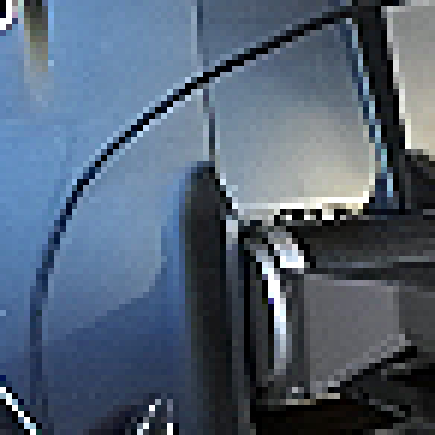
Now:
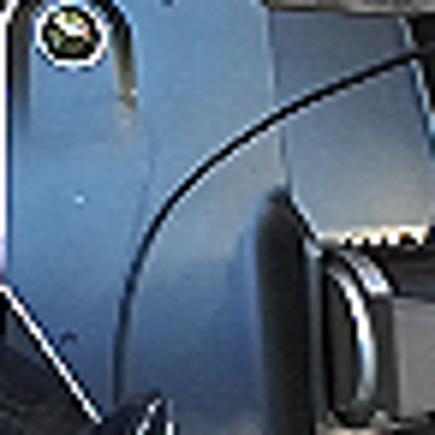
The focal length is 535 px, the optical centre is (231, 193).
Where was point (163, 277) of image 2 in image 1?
[82, 253]
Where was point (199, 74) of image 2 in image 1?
[118, 42]
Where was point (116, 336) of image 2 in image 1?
[30, 317]
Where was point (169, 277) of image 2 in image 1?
[88, 253]
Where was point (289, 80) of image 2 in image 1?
[213, 46]
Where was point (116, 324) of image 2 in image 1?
[30, 305]
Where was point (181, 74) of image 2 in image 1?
[98, 42]
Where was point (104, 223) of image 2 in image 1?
[15, 201]
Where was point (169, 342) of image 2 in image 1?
[87, 321]
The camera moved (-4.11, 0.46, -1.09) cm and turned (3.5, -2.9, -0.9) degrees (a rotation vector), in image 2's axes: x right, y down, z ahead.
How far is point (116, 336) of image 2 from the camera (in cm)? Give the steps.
Match in image 1: (30, 317)
Lens distortion: small
Without the rotation = (30, 317) rotated by (-3.5, 2.9, 0.9) degrees = (55, 346)
Shift in x = 55 − 116 = -61 px
Pixels from centre = 55 − 231 = -176 px
Depth = (focal length × move right − pixels from centre × move ahead) / shift = (535 × (-4.11) − (-176) × (-1.09)) / (-61) = (-2198.85 − 191.84) / (-61) = -2390.69 / (-61) = 39.2 cm
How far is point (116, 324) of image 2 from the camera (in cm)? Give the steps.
Match in image 1: (30, 305)
Lens distortion: small
Without the rotation = (30, 305) rotated by (-3.5, 2.9, 0.9) degrees = (56, 334)
Shift in x = 56 − 116 = -60 px
Pixels from centre = 56 − 231 = -175 px
Depth = (focal length × move right − pixels from centre × move ahead) / shift = (535 × (-4.11) − (-175) × (-1.09)) / (-60) = (-2198.85 − 190.75) / (-60) = -2389.6 / (-60) = 39.8 cm
